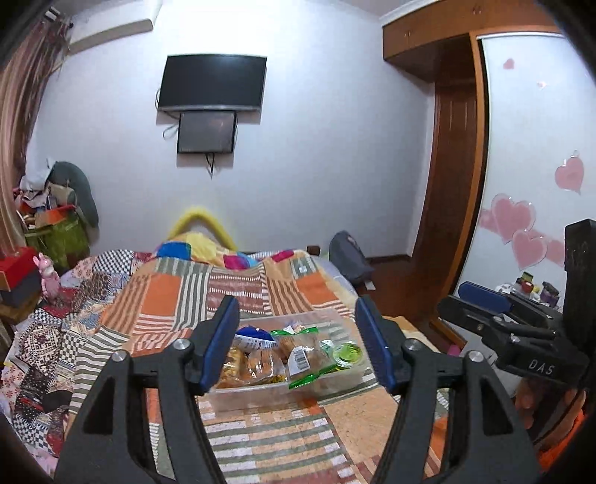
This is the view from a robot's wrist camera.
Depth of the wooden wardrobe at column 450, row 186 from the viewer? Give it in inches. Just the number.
69.2
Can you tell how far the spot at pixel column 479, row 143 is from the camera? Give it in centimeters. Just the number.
90.1
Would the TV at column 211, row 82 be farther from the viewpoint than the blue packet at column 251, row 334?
Yes
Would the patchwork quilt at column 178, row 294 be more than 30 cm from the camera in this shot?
Yes
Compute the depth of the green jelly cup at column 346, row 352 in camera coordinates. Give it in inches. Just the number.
13.0
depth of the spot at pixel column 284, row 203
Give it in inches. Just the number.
68.5
